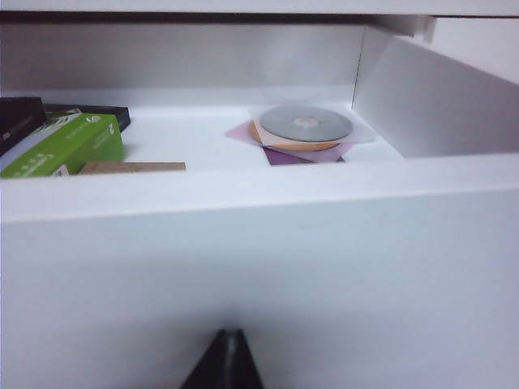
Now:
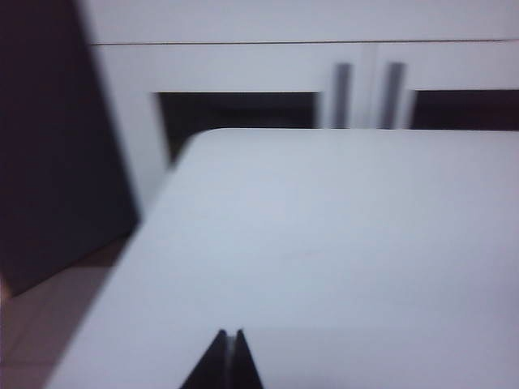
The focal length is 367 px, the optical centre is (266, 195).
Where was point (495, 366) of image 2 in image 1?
out of view
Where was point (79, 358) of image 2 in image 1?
out of view
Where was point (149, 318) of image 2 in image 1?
out of view
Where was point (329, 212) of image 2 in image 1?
out of view
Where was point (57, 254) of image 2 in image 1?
out of view
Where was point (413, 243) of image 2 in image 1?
out of view
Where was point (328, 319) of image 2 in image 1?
out of view
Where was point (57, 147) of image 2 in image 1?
out of view
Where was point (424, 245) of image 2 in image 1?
out of view
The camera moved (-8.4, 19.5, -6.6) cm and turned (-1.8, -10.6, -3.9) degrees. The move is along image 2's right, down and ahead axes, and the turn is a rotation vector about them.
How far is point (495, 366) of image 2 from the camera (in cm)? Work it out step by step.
Match in image 1: out of view, so can't triangulate
Estimated depth ≈ 22.3 cm
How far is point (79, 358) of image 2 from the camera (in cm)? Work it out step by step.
Match in image 1: out of view, so can't triangulate
Estimated depth ≈ 23.5 cm
